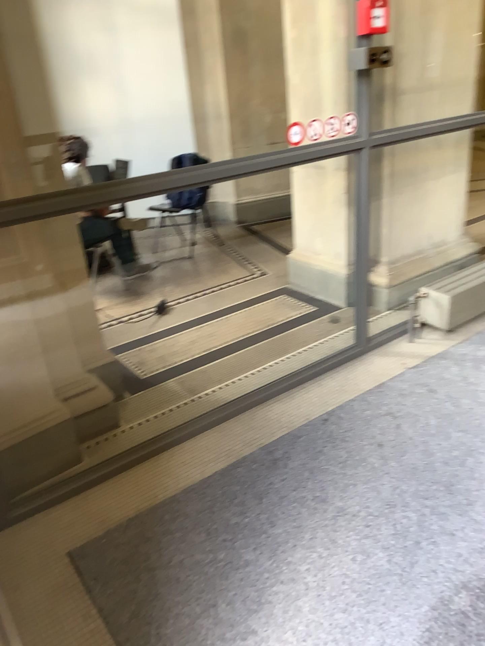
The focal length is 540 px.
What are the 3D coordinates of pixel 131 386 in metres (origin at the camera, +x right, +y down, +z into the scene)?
(-0.62, 0.36, 2.96)

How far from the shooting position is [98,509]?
2.08m

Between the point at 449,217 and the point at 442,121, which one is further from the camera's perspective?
the point at 449,217

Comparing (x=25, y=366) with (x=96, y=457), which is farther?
(x=96, y=457)

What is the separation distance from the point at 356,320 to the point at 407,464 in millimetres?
989

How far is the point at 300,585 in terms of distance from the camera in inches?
66.6

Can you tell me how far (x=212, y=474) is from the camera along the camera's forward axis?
2.22 m

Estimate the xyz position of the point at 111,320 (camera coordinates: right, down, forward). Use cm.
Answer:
(-93, 0, 375)

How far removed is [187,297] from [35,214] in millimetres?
2341

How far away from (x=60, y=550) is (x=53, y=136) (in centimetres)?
168

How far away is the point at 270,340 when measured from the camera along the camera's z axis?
10.8 ft

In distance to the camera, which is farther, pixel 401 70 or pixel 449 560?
pixel 401 70

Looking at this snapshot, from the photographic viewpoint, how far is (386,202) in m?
3.39

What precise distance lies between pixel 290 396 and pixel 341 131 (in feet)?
4.24

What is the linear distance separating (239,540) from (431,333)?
1.83m

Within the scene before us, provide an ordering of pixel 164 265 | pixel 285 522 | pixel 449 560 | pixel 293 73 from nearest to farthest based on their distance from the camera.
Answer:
pixel 449 560, pixel 285 522, pixel 293 73, pixel 164 265

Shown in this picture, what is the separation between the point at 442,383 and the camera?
2.67 meters

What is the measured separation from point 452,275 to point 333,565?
2.09 m

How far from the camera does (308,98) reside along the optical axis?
339 cm

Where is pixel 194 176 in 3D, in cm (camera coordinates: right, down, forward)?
(-19, -56, 209)

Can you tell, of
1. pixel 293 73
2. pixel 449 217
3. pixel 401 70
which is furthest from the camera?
pixel 449 217

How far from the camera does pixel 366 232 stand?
2799 millimetres

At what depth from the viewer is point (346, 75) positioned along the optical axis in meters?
3.13
